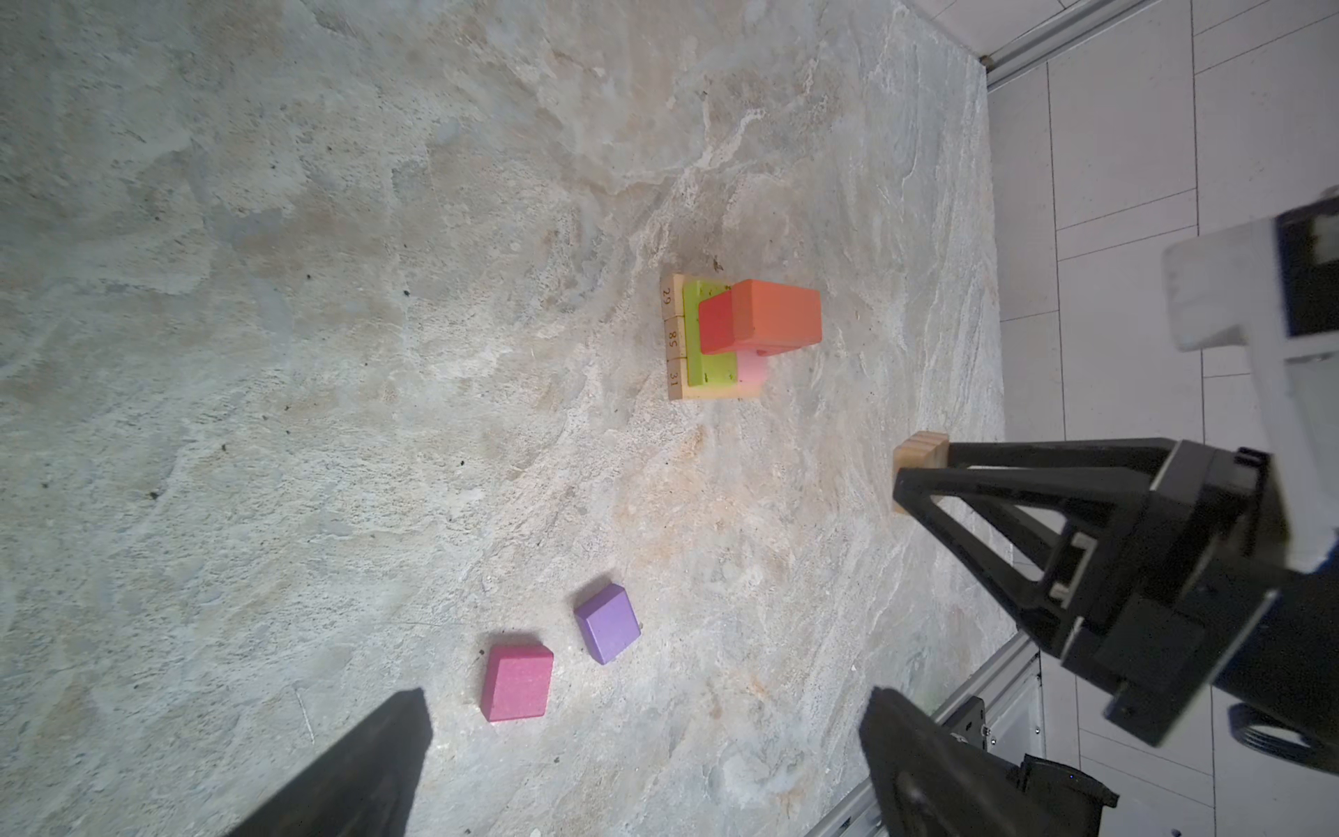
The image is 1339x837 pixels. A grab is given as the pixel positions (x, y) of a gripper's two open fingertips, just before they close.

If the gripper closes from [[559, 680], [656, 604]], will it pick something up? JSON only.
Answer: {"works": true}

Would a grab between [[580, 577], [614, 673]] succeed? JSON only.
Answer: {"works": true}

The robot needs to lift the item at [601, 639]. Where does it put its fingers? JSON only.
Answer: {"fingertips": [[567, 649], [637, 595]]}

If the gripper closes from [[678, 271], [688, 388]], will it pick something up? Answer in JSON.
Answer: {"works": false, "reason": "misses"}

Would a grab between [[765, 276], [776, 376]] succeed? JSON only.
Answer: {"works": true}

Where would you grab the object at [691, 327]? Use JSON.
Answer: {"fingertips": [[746, 261], [792, 381]]}

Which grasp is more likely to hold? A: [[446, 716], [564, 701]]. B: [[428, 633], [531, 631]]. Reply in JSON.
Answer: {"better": "A", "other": "slips"}

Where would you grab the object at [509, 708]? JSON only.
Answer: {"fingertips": [[462, 684], [559, 674]]}

